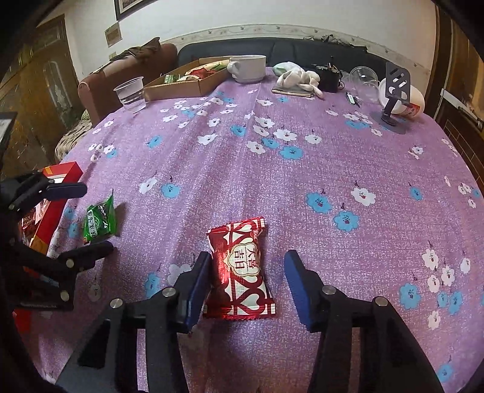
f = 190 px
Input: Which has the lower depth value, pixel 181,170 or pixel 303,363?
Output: pixel 303,363
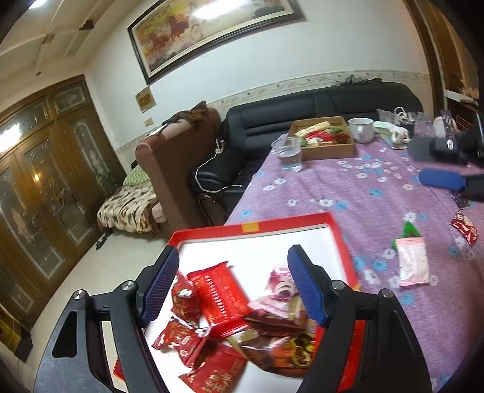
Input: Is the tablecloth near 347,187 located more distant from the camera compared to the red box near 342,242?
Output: yes
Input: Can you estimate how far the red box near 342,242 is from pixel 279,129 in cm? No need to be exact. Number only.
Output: 139
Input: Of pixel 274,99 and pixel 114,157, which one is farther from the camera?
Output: pixel 114,157
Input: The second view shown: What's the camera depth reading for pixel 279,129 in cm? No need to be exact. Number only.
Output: 142
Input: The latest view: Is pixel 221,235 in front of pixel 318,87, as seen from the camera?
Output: yes
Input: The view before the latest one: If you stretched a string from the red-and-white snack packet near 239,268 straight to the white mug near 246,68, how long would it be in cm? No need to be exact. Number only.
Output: 41
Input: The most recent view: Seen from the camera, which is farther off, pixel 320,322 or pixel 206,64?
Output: pixel 206,64
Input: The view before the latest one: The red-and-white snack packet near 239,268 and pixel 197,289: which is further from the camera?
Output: red-and-white snack packet near 239,268
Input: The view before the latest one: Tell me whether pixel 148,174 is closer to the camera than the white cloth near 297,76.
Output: yes
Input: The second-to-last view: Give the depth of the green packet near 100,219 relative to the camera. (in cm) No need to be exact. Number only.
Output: 14
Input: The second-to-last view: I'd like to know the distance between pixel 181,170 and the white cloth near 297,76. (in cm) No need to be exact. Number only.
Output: 30
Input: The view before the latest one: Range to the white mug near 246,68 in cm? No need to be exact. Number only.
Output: 33
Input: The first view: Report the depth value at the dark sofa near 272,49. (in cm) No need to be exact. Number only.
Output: 94
